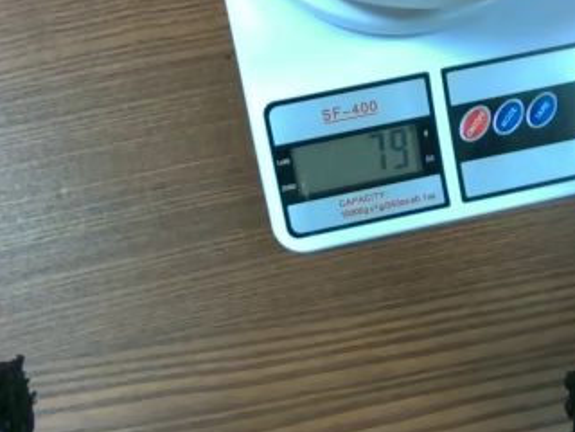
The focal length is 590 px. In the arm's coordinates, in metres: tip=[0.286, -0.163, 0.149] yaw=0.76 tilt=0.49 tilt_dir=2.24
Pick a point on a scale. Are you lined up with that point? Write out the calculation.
Scale: at (439, 137)
Going straight down, the gripper lands at: (297, 280)
Gap right in the picture ≈ 0.057 m
Gap up in the picture ≈ 0.060 m
Picture right, in the arm's axes = (cos(yaw), sin(yaw)) = (cos(0.76), sin(0.76)) = (0.725, 0.689)
Picture up, in the arm's axes = (-sin(yaw), cos(yaw)) = (-0.689, 0.725)
Move = gap right · picture right + gap up · picture up = 0.057 · (0.725, 0.689) + 0.060 · (-0.689, 0.725) = (0.000, 0.083) m
New position = tip + move = (0.286, -0.163) + (0.000, 0.083) = (0.286, -0.080) m
Distance to move = √(0.000² + 0.083²) = 0.083 m
Lined up (within 0.02 m)? 0.083 ≥ 0.02, so no
